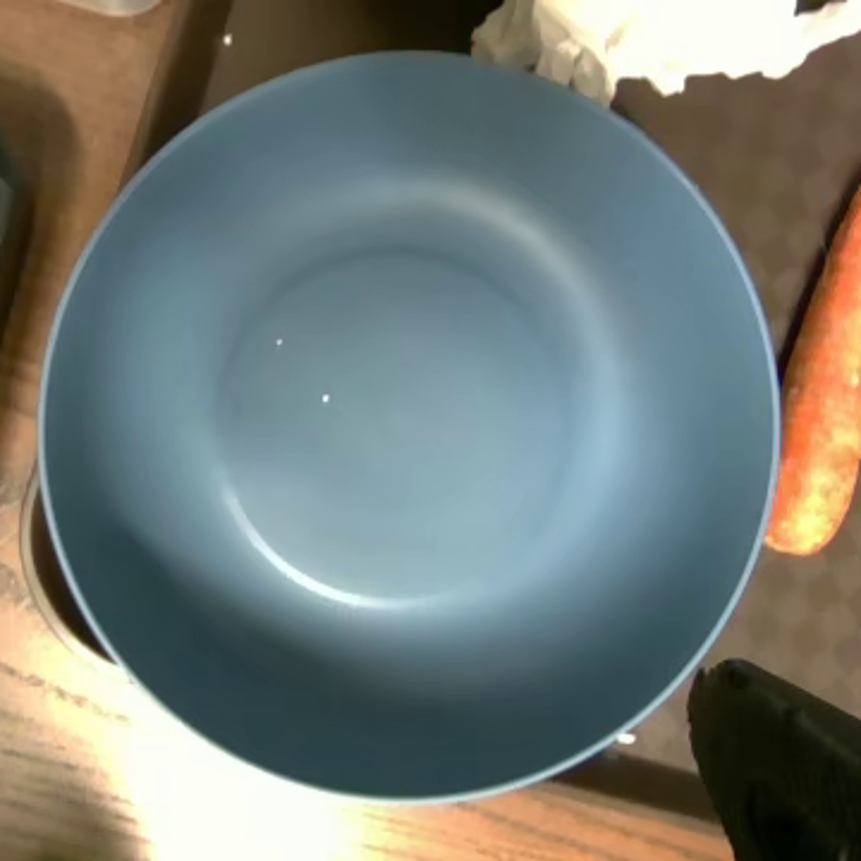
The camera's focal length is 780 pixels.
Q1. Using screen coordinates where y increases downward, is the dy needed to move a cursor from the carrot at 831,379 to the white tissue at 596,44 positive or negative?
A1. Negative.

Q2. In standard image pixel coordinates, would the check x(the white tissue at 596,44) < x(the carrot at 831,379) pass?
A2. Yes.

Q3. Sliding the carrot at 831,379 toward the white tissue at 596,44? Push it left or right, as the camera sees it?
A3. Left.

